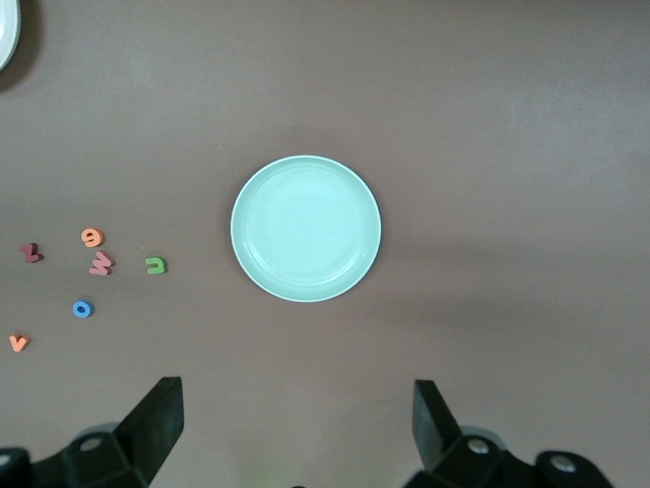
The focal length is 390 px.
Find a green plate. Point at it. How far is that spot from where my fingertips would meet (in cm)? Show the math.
Where the fingertips would meet: at (301, 388), depth ≈ 16.4 cm
Green plate: at (305, 227), depth ≈ 54.0 cm
Ahead = object depth - fingertip depth = 54.0 - 16.4 = 37.6 cm
Right of the fingertips ≈ -2.0 cm
Down from the fingertips ≈ -8.5 cm
Distance = √(ahead² + right² + down²) = √(37.6² + (-2.0)² + (-8.5)²) = 38.6 cm
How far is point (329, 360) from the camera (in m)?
0.593
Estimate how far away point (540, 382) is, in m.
0.605
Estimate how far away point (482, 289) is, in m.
0.569
